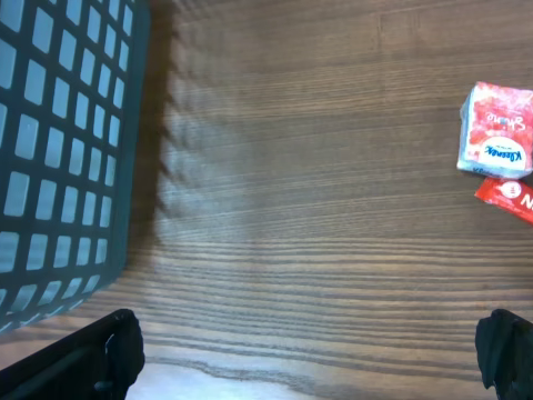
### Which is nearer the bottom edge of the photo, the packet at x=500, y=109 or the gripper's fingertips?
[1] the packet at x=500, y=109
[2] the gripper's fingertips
2

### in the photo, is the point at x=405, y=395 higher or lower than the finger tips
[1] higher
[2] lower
2

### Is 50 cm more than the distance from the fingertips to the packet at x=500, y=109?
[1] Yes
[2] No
1

